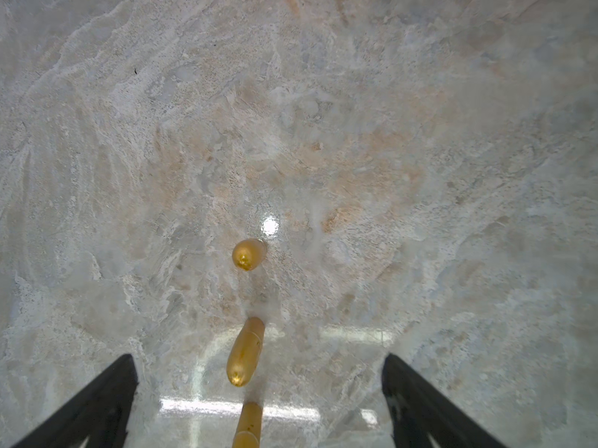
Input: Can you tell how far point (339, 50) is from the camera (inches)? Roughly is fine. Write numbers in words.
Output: nine inches
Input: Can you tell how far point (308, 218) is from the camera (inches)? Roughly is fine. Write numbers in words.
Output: nine inches
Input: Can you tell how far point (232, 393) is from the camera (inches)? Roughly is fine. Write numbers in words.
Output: eight inches
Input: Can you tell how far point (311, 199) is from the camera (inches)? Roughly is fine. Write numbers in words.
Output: nine inches
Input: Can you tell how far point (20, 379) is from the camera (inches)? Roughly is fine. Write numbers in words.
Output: eight inches
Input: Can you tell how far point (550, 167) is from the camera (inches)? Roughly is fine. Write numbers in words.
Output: nine inches
